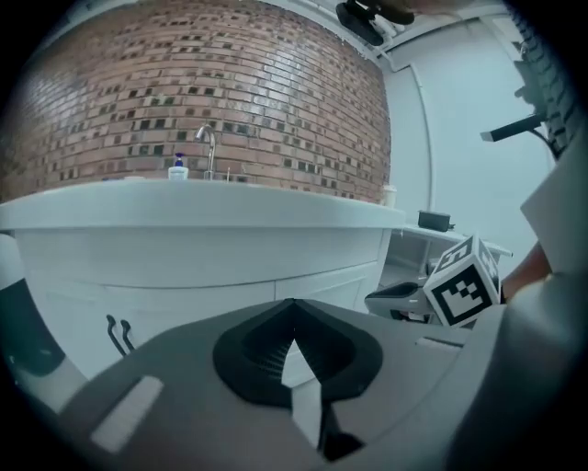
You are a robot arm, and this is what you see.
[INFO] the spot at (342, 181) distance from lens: 0.856 metres
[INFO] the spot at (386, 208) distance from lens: 0.268 metres
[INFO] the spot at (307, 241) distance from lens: 0.226 metres
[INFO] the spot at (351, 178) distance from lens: 0.887 metres
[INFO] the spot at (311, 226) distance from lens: 0.191 metres
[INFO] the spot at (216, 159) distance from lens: 0.510 metres
